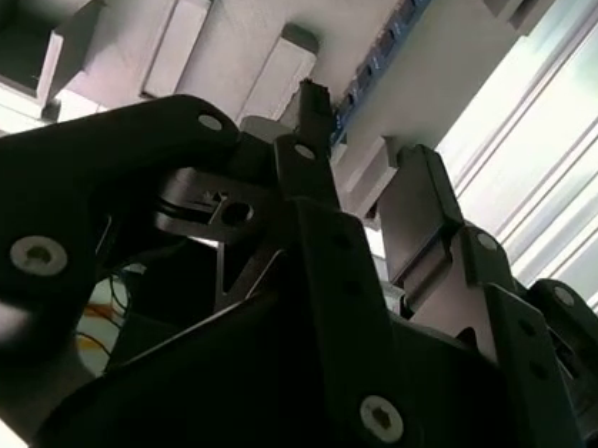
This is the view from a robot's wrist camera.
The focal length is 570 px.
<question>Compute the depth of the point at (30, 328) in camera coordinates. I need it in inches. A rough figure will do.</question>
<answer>Approximately 3 in.</answer>
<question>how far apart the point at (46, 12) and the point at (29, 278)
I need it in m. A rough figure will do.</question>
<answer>approx 0.21 m</answer>
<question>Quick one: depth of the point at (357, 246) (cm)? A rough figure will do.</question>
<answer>Close to 9 cm.</answer>
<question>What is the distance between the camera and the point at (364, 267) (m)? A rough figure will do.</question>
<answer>0.09 m, roughly.</answer>
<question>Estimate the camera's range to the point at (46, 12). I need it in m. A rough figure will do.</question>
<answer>Close to 0.24 m.</answer>
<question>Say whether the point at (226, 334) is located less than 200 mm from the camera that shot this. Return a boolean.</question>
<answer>True</answer>
